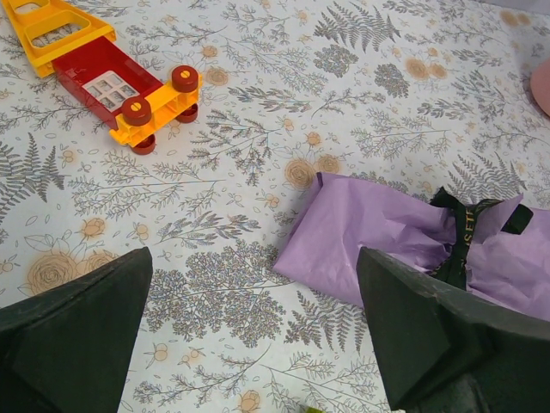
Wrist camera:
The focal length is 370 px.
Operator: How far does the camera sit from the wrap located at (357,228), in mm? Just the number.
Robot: 389
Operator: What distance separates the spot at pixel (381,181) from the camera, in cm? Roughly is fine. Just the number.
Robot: 48
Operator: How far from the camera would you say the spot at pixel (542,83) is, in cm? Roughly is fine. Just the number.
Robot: 62
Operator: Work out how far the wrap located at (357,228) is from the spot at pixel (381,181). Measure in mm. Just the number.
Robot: 113
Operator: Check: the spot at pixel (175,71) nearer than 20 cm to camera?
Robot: no
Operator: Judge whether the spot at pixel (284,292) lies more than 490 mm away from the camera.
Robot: no
